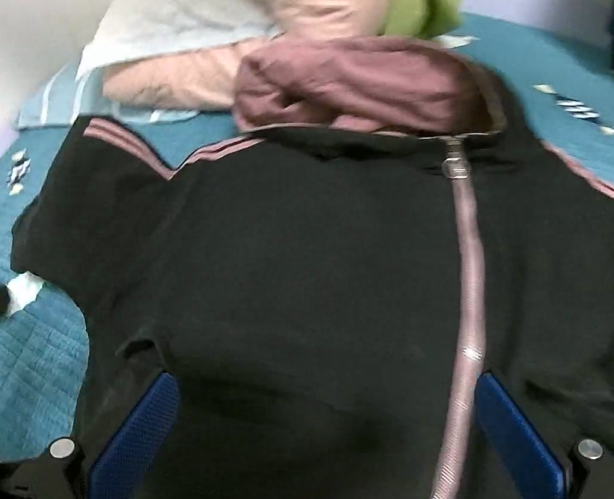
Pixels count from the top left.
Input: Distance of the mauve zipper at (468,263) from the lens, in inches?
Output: Roughly 12.0in.
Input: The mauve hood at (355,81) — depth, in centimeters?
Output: Depth: 36.6cm.
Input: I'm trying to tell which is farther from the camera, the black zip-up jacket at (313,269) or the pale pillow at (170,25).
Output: The pale pillow is farther.
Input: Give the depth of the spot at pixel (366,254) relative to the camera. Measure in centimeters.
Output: It's 31.1cm away.
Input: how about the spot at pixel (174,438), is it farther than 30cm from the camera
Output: no
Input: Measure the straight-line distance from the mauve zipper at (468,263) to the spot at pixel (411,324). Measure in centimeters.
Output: It comes to 8.8cm.
